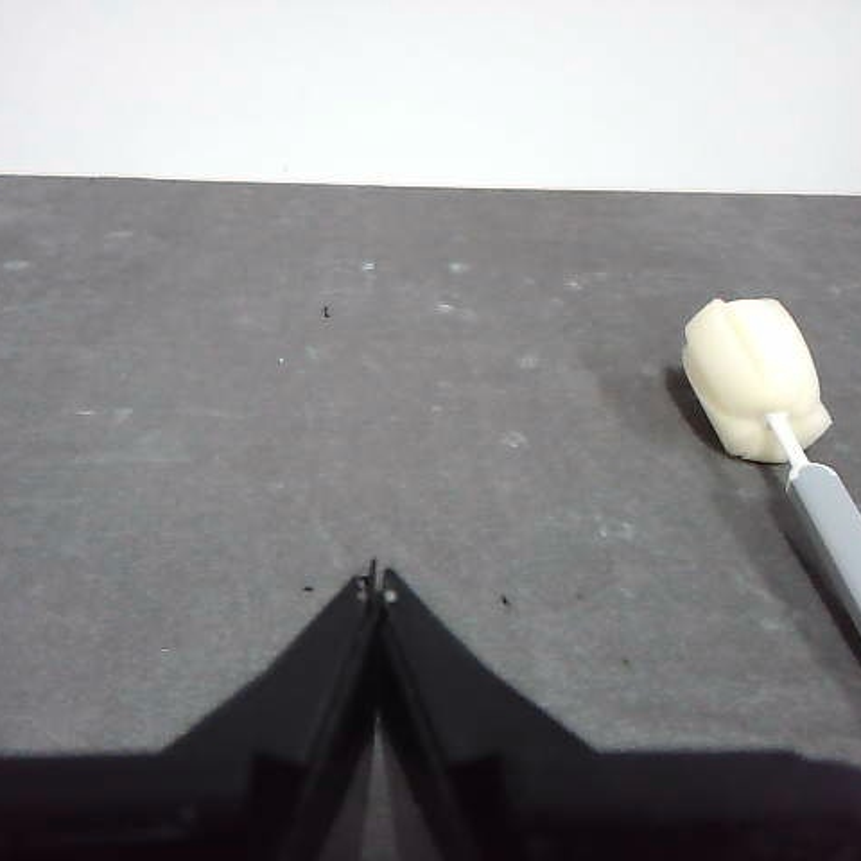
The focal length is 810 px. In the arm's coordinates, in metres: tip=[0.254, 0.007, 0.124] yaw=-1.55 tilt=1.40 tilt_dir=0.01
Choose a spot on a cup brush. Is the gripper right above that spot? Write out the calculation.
Cup brush: pixel (793, 451)
Where the gripper would land: below the picture
Offset right in the picture ≈ 0.180 m
Offset up in the picture ≈ 0.195 m
Picture right, in the arm's axes = (cos(yaw), sin(yaw)) = (cos(-1.55), sin(-1.55)) = (0.021, -1.000)
Picture up, in the arm's axes = (-sin(yaw), cos(yaw)) = (1.000, 0.021)
Move = offset right * picture right + offset up * picture up = 0.180 * (0.021, -1.000) + 0.195 * (1.000, 0.021) = (0.199, -0.176) m
Goal = tip + move = (0.254, 0.007) + (0.199, -0.176) = (0.453, -0.169) m
Length of the move = sqrt(0.199^2 + (-0.176)^2) = 0.266 m
Lined up (within 0.02 m)? 0.266 >= 0.02, so no
